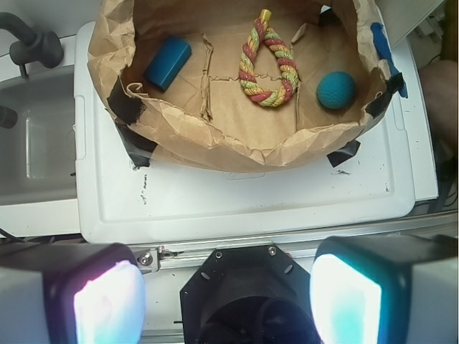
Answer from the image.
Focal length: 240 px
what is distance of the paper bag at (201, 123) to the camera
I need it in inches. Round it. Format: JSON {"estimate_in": 6}
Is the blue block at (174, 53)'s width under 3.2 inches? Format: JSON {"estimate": true}
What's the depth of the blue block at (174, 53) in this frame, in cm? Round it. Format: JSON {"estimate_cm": 28}
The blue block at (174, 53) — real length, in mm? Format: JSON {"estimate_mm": 63}
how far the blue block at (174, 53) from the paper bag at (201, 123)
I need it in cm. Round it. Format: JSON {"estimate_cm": 17}
